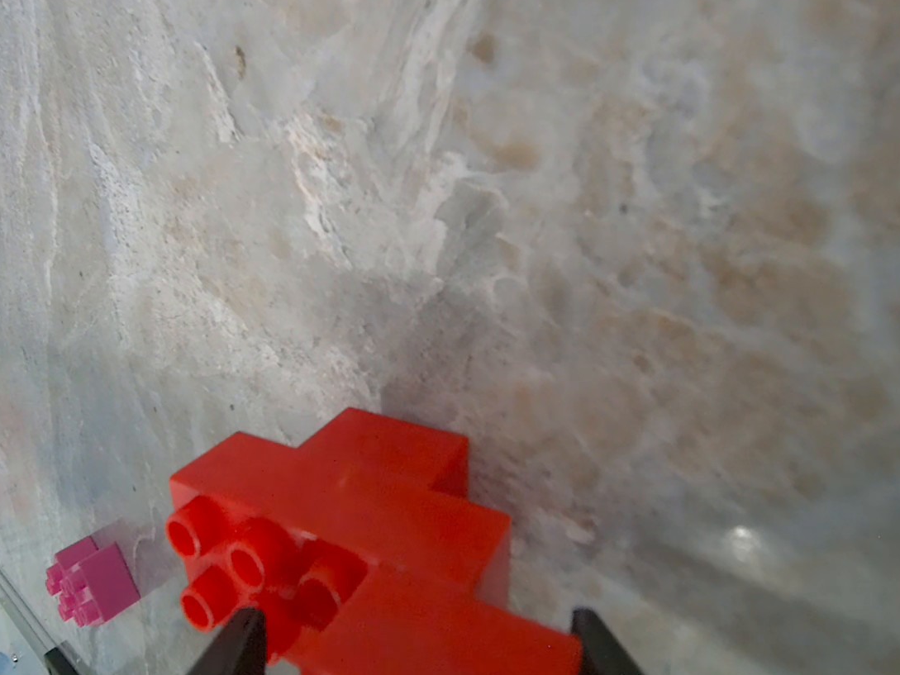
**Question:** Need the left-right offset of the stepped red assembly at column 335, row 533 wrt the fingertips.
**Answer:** Left: 0.6 in

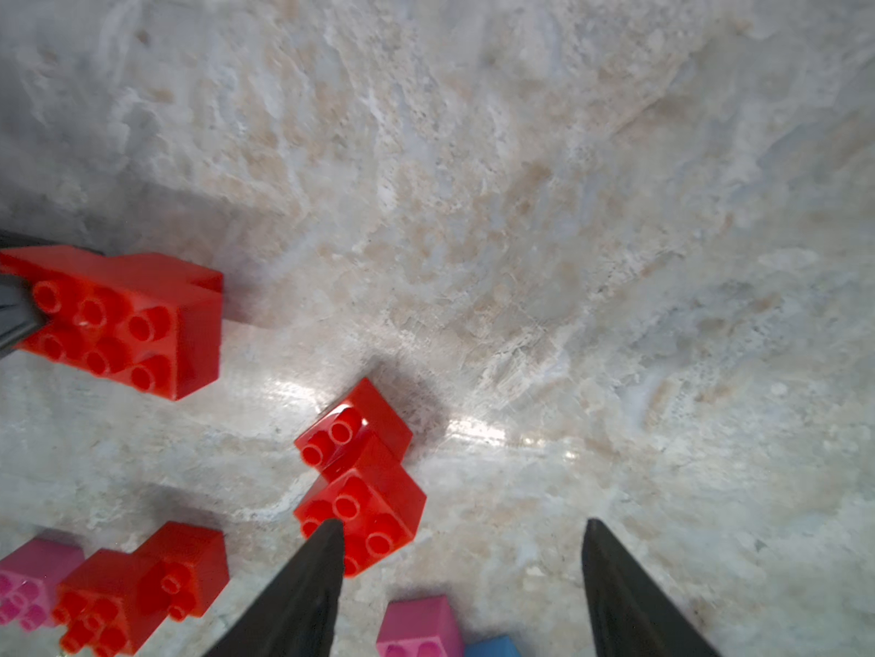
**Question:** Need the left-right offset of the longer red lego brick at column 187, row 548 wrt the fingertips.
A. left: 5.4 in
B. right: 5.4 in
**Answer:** A

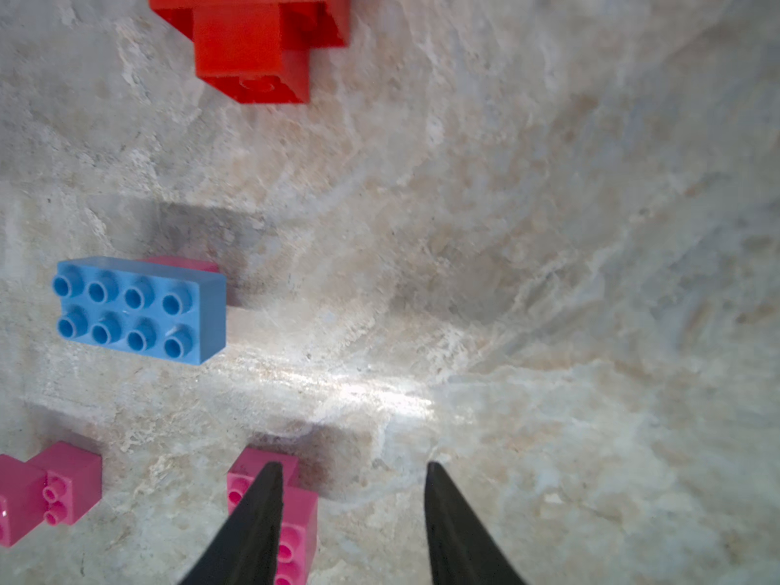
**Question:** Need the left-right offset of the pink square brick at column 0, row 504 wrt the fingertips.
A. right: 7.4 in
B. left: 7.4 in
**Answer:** B

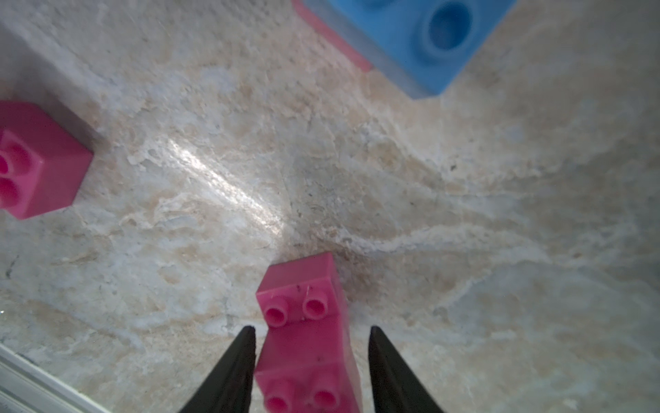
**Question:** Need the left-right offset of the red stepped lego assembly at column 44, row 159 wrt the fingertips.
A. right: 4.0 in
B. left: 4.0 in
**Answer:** B

